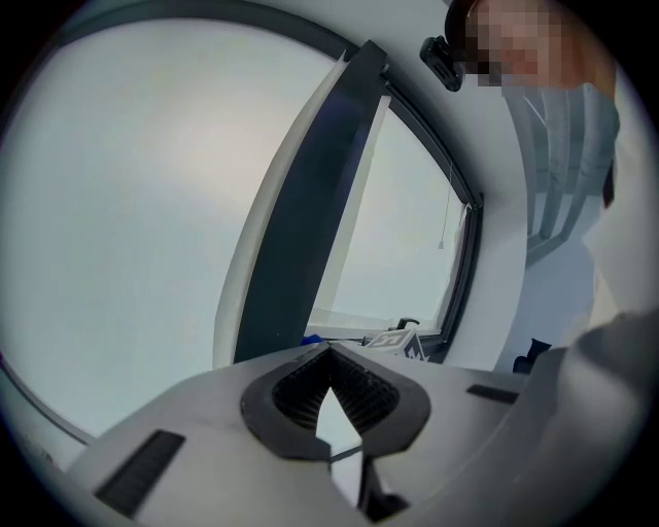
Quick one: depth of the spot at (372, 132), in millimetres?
357 mm
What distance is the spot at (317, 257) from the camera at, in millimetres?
254 mm
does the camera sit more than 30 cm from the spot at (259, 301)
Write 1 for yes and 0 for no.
0
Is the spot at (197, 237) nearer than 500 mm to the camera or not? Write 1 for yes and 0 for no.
1
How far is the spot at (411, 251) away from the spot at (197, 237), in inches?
23 in
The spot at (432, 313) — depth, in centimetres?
66 cm
